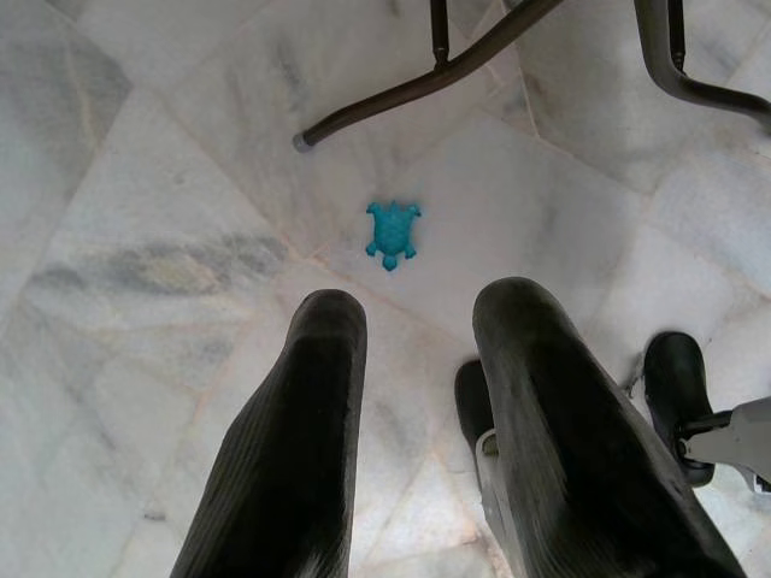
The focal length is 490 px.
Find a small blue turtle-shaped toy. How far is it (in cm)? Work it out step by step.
Pixel: (394, 219)
Edges: (392, 270), (394, 201)
Size in pixels = √((394 − 392)² + (270 − 201)²) = 69 px
True size ≈ 9.2 cm
Distance from the camera = focal length × true size ÷ size in pixels = 490 × 9.2 ÷ 69 = 65.3 cm
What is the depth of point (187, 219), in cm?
69.1
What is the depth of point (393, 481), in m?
0.660
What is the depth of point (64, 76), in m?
0.718
